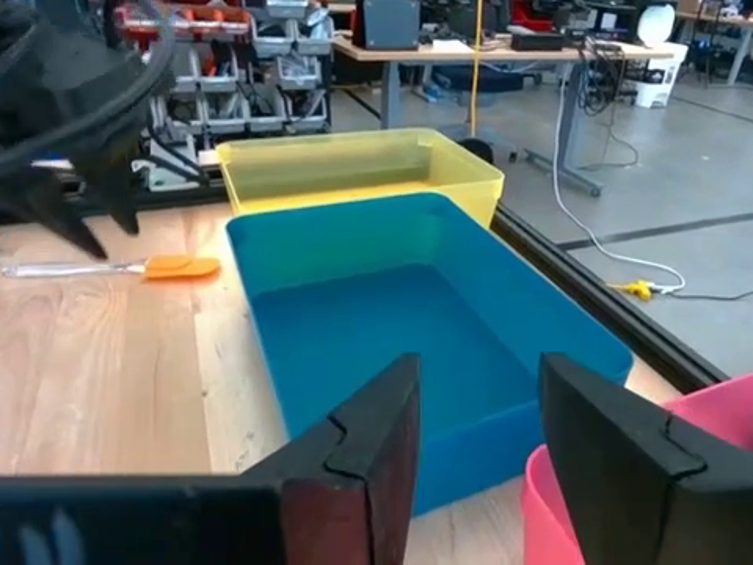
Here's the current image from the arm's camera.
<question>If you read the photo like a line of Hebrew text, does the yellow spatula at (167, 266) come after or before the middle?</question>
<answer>after</answer>
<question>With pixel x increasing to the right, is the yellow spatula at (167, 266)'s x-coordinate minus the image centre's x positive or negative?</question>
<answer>negative</answer>
